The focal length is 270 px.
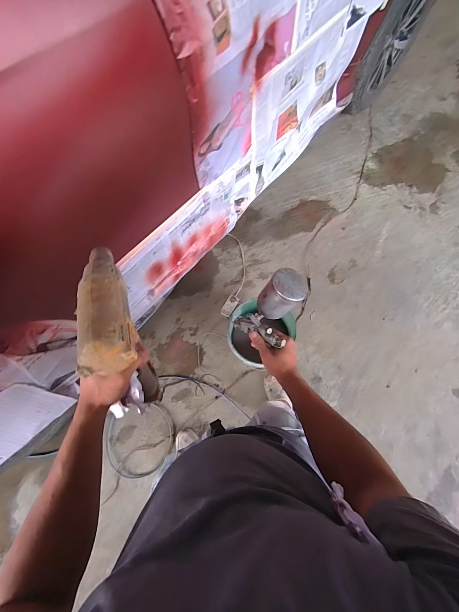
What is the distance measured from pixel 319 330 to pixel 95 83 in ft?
4.54

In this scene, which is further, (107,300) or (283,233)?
(283,233)

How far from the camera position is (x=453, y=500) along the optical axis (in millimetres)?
1318

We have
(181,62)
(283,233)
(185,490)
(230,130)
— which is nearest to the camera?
(185,490)

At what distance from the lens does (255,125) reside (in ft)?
3.44

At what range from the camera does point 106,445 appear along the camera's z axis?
4.544 feet

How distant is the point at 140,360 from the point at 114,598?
0.25 metres

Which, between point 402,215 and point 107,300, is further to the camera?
point 402,215

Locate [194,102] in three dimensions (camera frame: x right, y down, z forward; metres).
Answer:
(-0.095, -0.562, 0.750)

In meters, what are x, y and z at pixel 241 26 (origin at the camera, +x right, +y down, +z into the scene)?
(0.032, -0.720, 0.701)

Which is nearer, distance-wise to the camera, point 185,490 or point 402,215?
point 185,490

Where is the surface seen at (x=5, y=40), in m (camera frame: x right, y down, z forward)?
(-0.371, -0.440, 0.451)

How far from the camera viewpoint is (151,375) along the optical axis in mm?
462

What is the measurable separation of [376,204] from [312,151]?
63.4 cm

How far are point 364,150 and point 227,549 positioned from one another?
2.39 meters

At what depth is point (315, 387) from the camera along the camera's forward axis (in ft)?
4.76

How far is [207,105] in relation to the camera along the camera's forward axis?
79.1cm

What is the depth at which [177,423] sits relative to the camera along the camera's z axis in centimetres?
141.4

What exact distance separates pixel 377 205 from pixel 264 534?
201.7cm

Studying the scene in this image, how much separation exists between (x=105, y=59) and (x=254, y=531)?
33.36 inches

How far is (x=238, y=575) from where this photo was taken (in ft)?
0.71

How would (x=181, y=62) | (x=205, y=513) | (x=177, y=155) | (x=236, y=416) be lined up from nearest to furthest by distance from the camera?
(x=205, y=513) → (x=181, y=62) → (x=177, y=155) → (x=236, y=416)

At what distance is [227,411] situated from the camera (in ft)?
4.59
